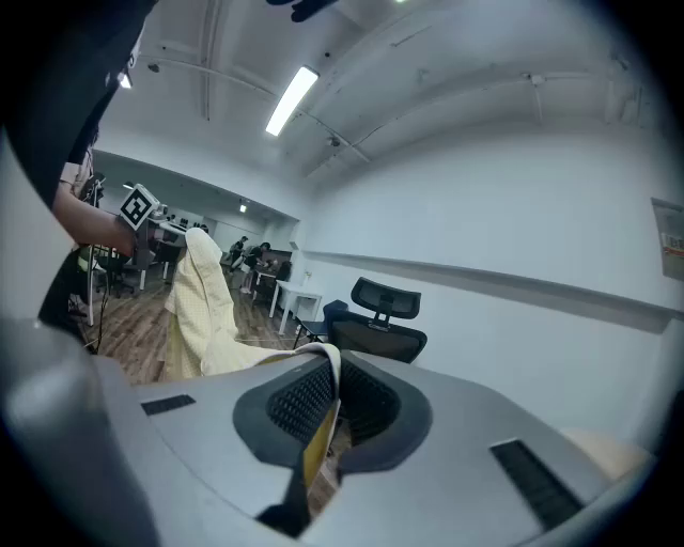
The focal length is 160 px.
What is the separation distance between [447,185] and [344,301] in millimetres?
1870

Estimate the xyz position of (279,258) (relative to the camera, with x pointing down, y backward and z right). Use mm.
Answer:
(-423, -4260, -1665)

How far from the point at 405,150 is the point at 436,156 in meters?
0.506

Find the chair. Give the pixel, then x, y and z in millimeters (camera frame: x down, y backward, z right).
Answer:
(377, 319), at (225, -753, 181)

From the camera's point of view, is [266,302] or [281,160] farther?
[266,302]

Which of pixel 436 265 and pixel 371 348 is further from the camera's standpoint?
pixel 436 265

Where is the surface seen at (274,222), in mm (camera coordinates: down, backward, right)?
(-1694, -5042, -2205)

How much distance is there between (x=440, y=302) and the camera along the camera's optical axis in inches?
49.53

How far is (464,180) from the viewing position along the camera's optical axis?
1134mm

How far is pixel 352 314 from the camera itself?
81.5 cm

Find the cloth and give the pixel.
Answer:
[314, 455]

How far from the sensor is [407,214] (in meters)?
1.574

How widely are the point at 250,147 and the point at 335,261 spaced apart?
109.85 inches

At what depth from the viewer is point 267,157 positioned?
2.693m

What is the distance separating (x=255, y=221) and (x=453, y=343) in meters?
5.793

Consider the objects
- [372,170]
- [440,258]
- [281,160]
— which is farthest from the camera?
[281,160]

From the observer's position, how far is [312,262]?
3.250 m

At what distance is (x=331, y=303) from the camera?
240.8 cm

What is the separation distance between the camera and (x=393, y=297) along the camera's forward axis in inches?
28.88
